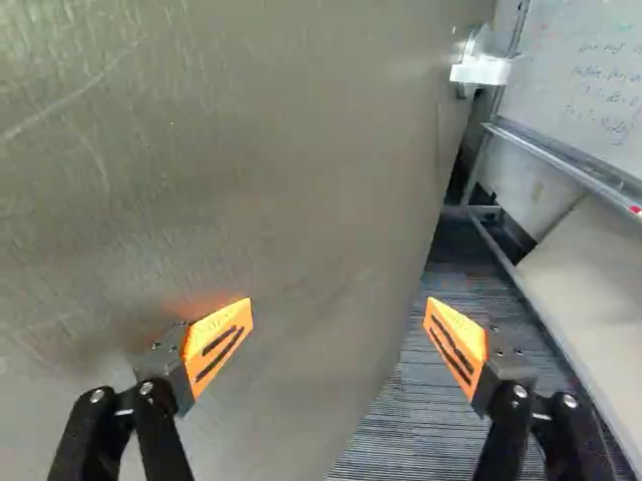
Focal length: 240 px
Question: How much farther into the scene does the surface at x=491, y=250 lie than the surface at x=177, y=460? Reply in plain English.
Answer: by 141.6 cm

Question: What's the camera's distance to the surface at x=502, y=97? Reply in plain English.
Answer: Somewhere near 128.8 cm.

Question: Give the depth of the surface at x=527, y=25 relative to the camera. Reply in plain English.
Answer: The camera is 108.9 cm from the surface at x=527, y=25.

